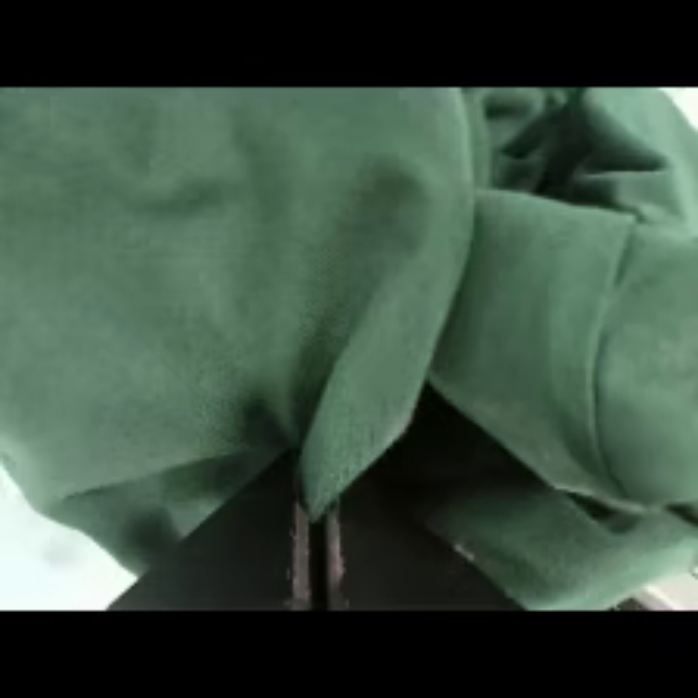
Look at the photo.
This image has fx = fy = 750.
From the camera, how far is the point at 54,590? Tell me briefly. It's 24.5 centimetres away.
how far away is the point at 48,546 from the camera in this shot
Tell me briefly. I'd say 23.3 centimetres.
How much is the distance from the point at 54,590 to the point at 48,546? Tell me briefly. Looks like 2.1 centimetres.
